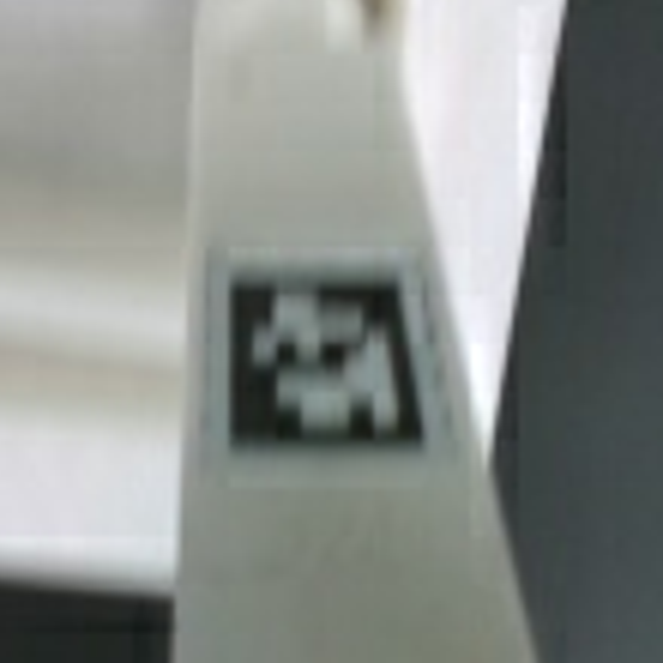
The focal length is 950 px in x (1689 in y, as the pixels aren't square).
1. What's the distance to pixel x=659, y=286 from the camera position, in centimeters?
Close to 21.7 centimeters.
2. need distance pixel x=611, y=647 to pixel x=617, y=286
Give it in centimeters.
Estimated: 5.8 centimeters.
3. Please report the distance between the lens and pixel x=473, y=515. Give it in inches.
Depth: 3.8 inches.
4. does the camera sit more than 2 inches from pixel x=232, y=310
yes
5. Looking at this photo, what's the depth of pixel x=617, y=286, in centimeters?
The depth is 21.6 centimeters.
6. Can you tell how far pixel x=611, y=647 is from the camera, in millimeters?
It's 244 millimeters away.
